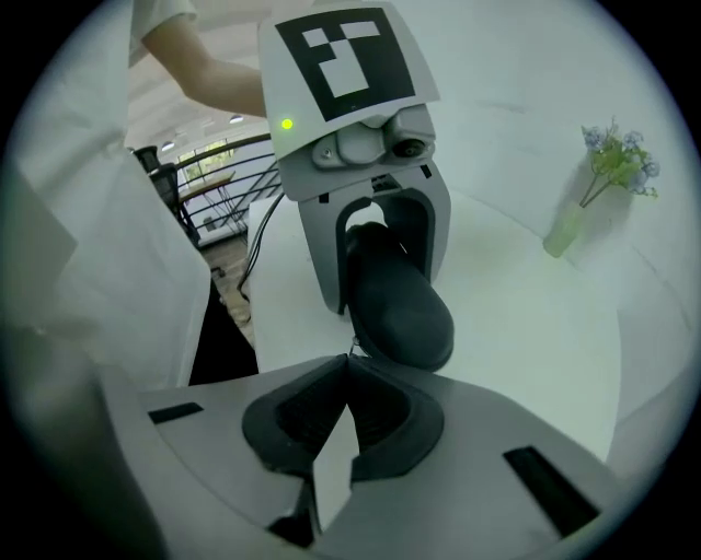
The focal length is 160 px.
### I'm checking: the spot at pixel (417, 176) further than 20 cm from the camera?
No.

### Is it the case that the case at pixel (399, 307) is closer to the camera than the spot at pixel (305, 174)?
No.

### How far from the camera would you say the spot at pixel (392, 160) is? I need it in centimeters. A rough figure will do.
9 cm.

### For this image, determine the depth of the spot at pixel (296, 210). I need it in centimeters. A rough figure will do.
33 cm.

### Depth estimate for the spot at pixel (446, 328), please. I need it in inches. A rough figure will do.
4 in.

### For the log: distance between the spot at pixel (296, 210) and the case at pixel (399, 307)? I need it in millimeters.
316 mm.

